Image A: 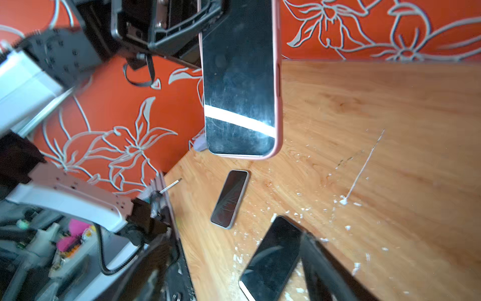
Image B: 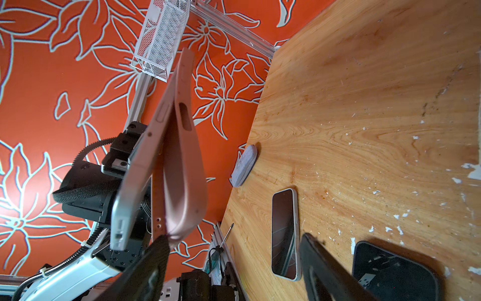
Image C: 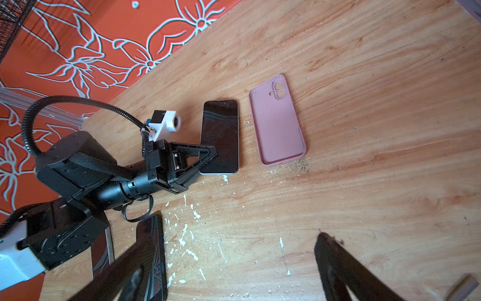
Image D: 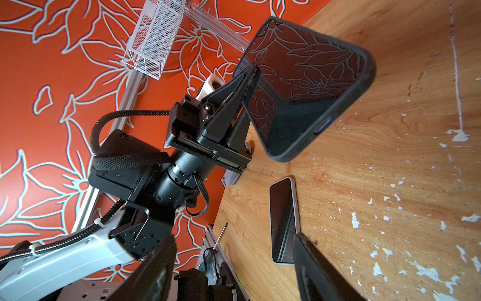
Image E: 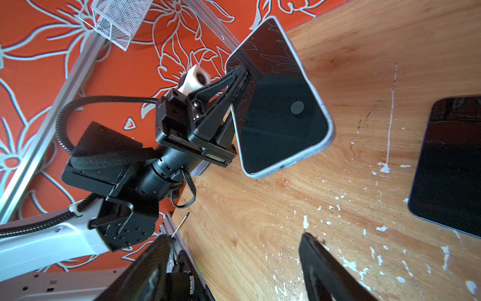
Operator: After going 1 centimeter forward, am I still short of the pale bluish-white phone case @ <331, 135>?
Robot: yes
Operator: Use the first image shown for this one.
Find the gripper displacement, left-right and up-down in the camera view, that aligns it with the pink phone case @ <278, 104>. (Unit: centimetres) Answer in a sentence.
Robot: Correction is 3.2 centimeters right and 5.8 centimeters up.
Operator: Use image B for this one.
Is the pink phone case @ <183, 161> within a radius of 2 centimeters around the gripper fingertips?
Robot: no
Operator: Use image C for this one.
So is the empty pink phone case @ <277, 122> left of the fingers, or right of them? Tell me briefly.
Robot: Hmm, right.
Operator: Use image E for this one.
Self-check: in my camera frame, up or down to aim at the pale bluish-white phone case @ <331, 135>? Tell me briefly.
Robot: Up, toward the pale bluish-white phone case @ <331, 135>.
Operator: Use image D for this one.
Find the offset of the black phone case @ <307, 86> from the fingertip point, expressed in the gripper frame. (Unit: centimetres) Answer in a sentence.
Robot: I'd say 4.7 centimeters right, 7.1 centimeters up and 4.9 centimeters forward.
